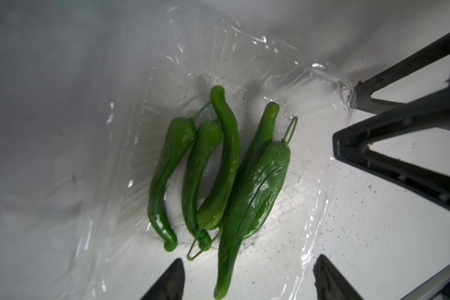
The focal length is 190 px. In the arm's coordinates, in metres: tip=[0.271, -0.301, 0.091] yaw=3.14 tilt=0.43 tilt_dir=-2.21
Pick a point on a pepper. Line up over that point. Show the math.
Pepper: at (259, 189)
Going straight down, the gripper lands at: (232, 231)
Offset right in the image ≈ 0.020 m
Offset up in the image ≈ 0.027 m
Image right, in the arm's axes = (cos(yaw), sin(yaw)) = (cos(3.14), sin(3.14)) = (-1.000, 0.002)
Image up, in the arm's axes = (-sin(yaw), cos(yaw)) = (-0.002, -1.000)
Move = offset right · image right + offset up · image up = 0.020 · (-1.000, 0.002) + 0.027 · (-0.002, -1.000) = (-0.020, -0.027) m
Target = tip + move = (0.271, -0.301) + (-0.020, -0.027) = (0.251, -0.328) m
Distance to move = √((-0.020)² + (-0.027)²) = 0.034 m
Lined up before moving (within 0.02 m)? 0.034 ≥ 0.02, so no
